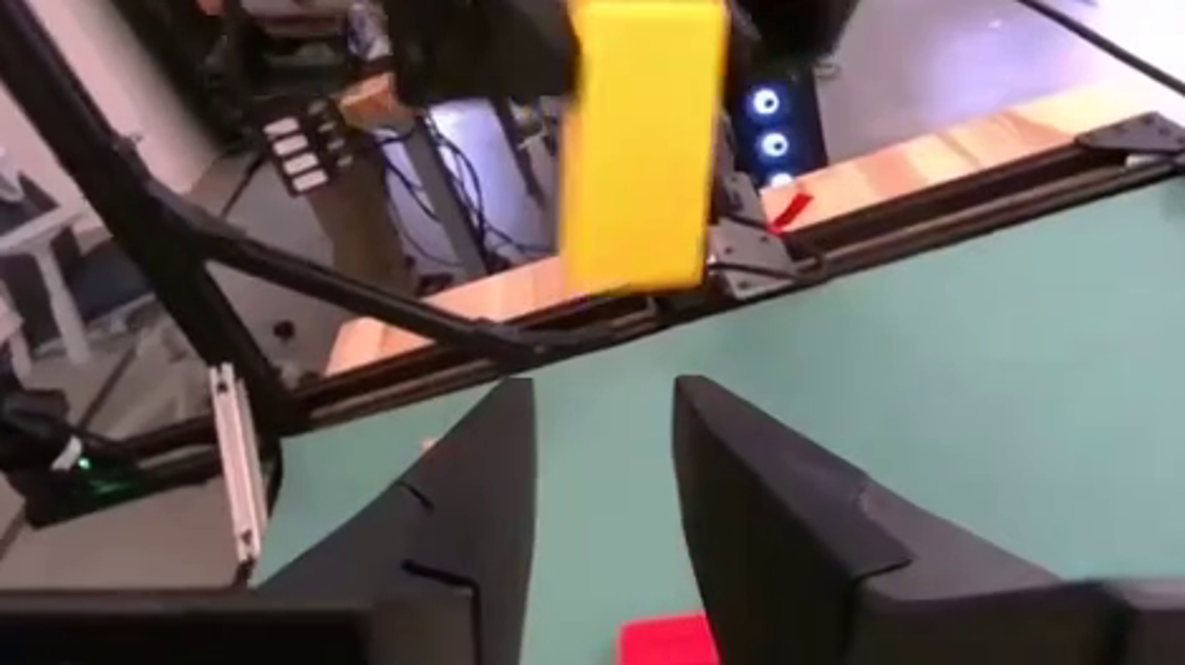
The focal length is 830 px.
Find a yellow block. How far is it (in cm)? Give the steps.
Position in the image: (644, 132)
Edges: (563, 136), (717, 141)
Apparent span = √((717 − 563)² + (141 − 136)²) = 154 px
Physical span ≈ 3.1 cm
Depth = focal length × physical span ÷ apparent span = 830 × 3.1 ÷ 154 = 16.7 cm
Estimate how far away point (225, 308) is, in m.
0.649
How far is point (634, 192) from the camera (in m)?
0.169
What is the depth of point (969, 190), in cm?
65.7
